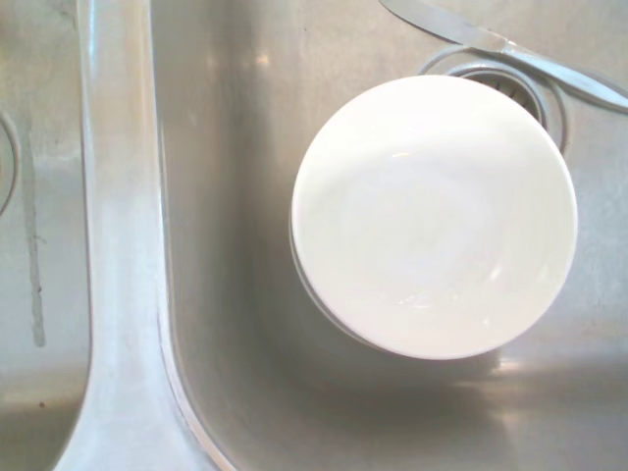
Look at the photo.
[request] From the camera, how far is the white bowl? Give it in mm. Leave out the unit.
[reply] 323
[request] Before I do anything, I need to know how wide the white bowl is. Give it in mm. Leave out the unit.
[reply] 147
